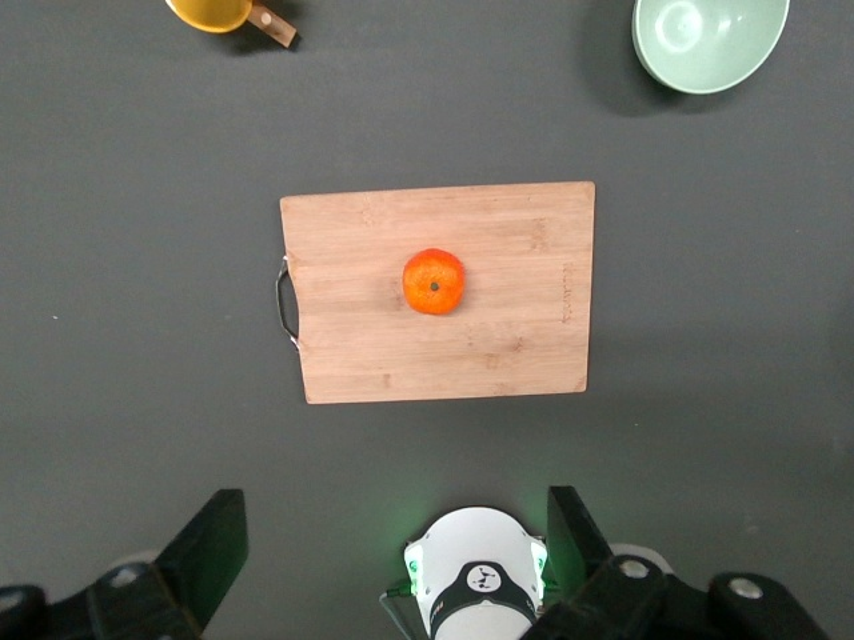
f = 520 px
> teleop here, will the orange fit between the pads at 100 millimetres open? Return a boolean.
True
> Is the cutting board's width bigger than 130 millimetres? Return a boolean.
True
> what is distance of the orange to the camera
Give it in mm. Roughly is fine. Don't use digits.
Five hundred eight millimetres.
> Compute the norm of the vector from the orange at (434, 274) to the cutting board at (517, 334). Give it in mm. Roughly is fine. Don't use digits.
One hundred thirty-four millimetres.
